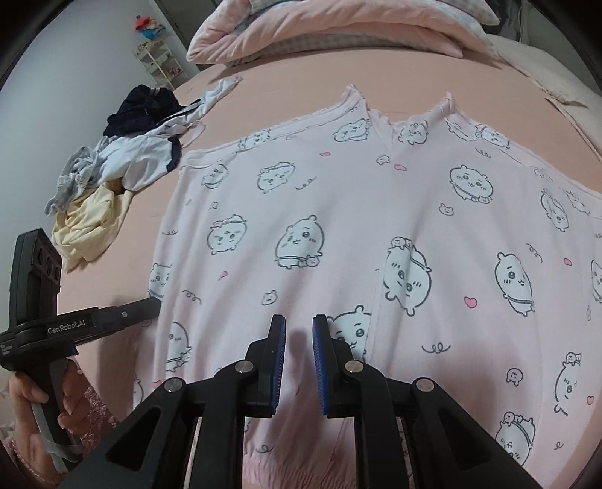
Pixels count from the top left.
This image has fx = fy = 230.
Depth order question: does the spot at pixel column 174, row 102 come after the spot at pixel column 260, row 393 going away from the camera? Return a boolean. True
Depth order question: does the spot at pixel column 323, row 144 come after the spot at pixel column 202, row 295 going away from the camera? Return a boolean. True
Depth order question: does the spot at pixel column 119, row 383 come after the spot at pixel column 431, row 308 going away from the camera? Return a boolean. True
